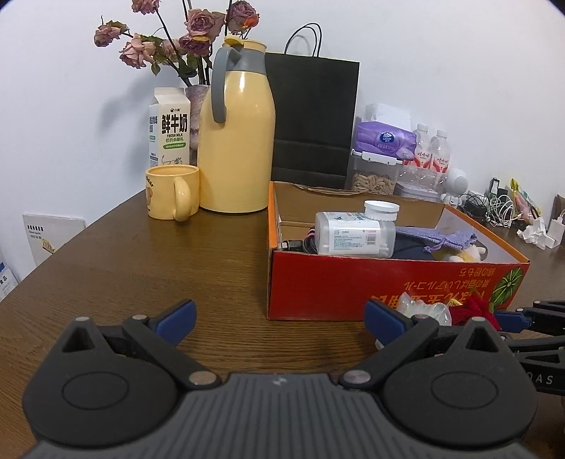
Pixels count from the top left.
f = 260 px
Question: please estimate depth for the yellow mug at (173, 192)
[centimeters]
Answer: I'd estimate 38.1 centimeters.

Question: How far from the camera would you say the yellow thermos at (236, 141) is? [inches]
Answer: Its depth is about 15.8 inches.

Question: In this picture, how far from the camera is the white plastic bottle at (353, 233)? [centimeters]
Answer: Somewhere near 26.4 centimeters.

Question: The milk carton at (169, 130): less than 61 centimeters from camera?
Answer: Yes

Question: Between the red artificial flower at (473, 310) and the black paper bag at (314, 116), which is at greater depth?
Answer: That's the black paper bag.

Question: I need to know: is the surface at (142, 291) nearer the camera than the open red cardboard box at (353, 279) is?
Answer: No

